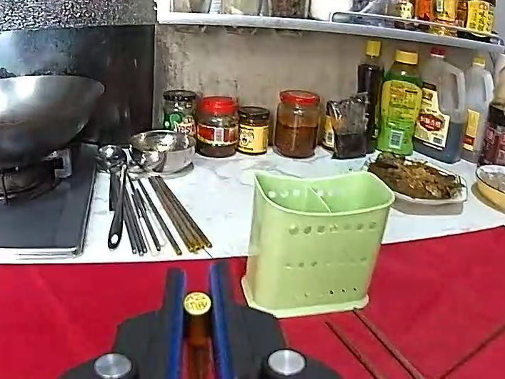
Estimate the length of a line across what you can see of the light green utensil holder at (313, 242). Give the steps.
True size ~ 15.7 cm
Opposite edges: (310, 316), (324, 175)
Size in the image = sqrt((324 - 310)**2 + (316 - 175)**2) = 142 px
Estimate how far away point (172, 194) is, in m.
0.723
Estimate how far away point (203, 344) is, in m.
0.112
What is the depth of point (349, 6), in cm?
77.9
